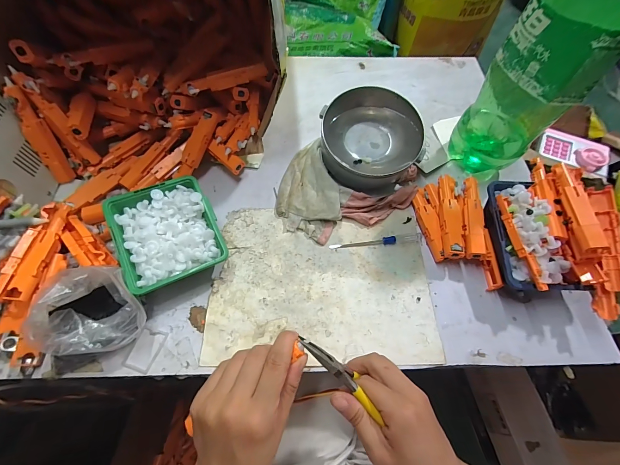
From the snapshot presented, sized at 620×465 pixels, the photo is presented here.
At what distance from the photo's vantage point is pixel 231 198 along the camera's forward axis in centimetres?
42.8

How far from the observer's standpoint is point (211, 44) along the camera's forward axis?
40.6 cm

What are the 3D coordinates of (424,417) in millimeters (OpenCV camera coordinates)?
(89, 144, 223)

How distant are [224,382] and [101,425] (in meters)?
0.894

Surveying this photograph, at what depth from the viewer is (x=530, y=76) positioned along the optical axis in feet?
1.051

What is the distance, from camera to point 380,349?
1.087 ft

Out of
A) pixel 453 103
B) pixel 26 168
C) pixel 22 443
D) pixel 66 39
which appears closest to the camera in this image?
pixel 26 168

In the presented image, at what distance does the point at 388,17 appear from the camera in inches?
36.24

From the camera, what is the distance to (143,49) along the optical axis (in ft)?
1.295

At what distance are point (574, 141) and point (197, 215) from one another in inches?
27.75

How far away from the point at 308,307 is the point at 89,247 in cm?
26.3

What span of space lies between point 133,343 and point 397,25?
1135 millimetres

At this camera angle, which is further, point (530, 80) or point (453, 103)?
point (453, 103)

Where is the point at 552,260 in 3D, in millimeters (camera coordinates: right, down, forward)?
(280, 32, 331)

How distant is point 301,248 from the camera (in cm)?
39.2

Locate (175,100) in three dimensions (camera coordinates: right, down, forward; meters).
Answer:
(-0.186, -0.182, 0.395)

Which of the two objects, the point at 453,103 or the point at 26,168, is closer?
the point at 26,168

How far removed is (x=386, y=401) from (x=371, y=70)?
57.8cm

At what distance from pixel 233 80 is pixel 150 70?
0.110 meters

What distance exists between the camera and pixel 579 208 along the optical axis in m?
0.325

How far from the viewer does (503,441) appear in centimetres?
71.6

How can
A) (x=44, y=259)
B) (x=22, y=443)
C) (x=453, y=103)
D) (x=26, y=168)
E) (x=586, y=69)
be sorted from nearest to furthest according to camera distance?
1. (x=586, y=69)
2. (x=44, y=259)
3. (x=26, y=168)
4. (x=453, y=103)
5. (x=22, y=443)

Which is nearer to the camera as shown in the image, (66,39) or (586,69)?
(586,69)
